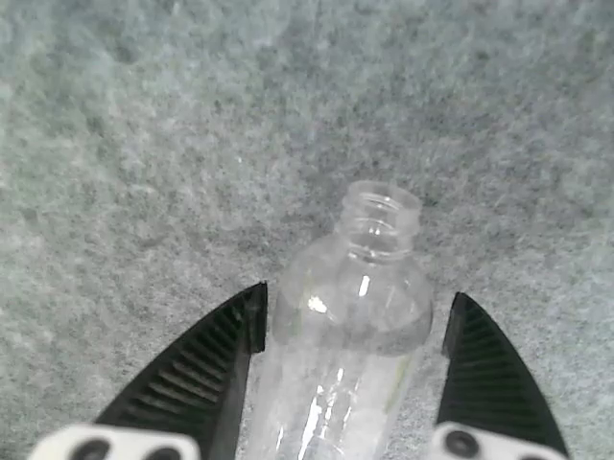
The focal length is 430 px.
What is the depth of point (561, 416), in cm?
16.1
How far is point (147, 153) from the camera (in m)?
0.122
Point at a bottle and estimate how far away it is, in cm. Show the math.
Position in the image: (352, 315)
Opposite edges: (274, 313), (423, 343)
Span in pixels = sqrt((423 - 274)^2 + (343 - 313)^2) = 152 px
True span ≈ 4.9 cm
Depth = focal length * true span / span in pixels = 430 * 4.9 / 152 = 13.9 cm
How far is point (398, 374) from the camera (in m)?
0.142
